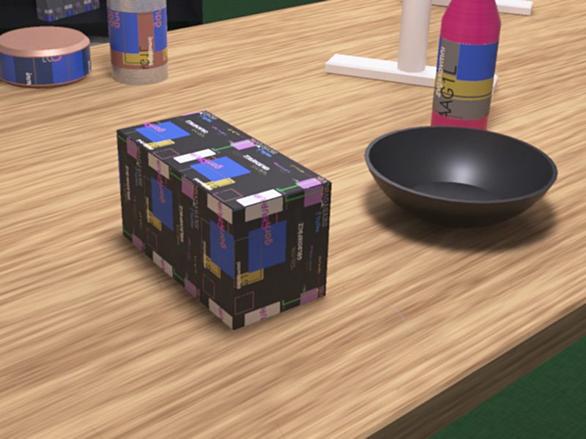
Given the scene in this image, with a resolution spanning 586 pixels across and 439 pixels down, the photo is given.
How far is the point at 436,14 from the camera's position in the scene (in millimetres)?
1084

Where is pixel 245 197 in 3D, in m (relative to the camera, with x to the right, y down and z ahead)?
(-0.024, -0.011, 0.460)

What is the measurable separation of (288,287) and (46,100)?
38.5cm

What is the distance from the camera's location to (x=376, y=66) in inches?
33.77

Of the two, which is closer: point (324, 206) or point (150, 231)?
point (324, 206)

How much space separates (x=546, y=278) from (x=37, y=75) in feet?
1.589

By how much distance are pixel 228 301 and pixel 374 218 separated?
160mm

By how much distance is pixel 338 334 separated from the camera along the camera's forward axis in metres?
0.482

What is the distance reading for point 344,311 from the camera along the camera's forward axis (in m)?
0.502

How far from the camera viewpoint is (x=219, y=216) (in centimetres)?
46.1

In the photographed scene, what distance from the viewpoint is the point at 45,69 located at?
798mm

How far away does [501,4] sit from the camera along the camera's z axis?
3.583 ft

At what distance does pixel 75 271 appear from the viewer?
532 mm

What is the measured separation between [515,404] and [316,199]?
145.7cm

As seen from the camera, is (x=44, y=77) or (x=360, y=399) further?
(x=44, y=77)

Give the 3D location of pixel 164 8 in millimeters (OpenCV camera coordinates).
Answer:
(-115, -189, 813)

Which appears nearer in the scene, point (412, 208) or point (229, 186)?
point (229, 186)
